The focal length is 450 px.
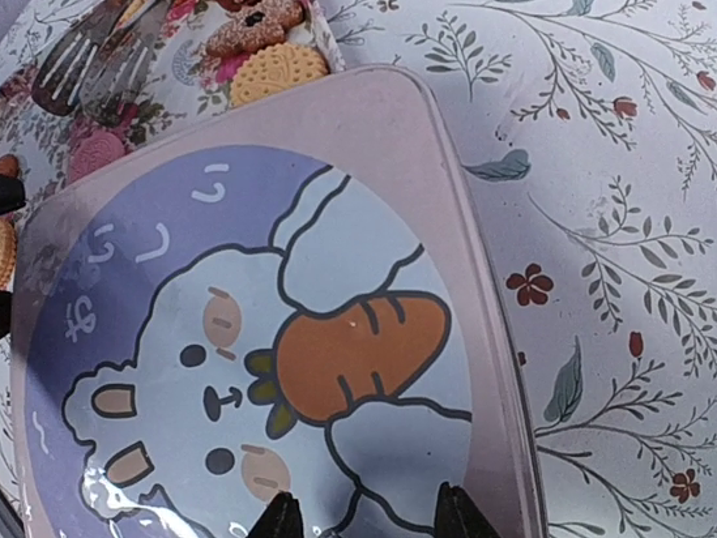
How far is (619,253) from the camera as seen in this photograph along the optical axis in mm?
153

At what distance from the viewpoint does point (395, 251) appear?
11.3 centimetres

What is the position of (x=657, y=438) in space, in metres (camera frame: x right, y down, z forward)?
(0.113, 0.063, 0.134)

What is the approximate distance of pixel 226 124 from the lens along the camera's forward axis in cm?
13.8

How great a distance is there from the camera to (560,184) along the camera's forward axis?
0.538ft

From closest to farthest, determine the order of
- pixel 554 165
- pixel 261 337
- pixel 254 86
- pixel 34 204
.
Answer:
pixel 261 337 < pixel 554 165 < pixel 254 86 < pixel 34 204

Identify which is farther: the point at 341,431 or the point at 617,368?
the point at 617,368

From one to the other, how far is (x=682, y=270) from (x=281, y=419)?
0.157m

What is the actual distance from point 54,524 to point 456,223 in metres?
0.173

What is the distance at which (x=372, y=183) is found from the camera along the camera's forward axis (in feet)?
0.392

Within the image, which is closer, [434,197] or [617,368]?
[434,197]

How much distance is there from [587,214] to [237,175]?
5.13 inches

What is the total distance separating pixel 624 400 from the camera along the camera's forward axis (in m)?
0.141

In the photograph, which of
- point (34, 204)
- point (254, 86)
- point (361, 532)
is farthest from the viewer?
point (34, 204)

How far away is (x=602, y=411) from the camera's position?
0.466 ft

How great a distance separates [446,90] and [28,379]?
0.212 m

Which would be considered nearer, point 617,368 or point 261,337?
point 261,337

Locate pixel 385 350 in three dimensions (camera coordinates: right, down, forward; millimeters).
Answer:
(7, 20, 108)

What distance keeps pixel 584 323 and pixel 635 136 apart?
85mm

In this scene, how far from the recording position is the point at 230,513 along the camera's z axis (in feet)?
0.353

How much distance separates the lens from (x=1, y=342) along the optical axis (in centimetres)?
23.0

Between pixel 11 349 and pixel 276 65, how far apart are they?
0.567ft

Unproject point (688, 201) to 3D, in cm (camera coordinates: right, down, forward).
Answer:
(13.7, -2.9, 14.8)
